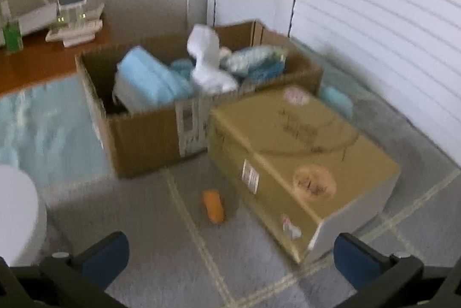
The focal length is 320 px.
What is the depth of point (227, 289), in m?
0.207
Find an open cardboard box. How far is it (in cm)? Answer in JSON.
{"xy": [149, 133], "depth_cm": 24.9}
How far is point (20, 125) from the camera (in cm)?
31.8
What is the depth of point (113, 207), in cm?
25.0
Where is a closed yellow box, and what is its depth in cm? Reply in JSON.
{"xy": [299, 164], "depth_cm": 21.3}
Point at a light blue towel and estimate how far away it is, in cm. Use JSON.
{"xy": [21, 133], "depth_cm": 30.8}
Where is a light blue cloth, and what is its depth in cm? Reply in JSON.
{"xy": [149, 82], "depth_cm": 28.0}
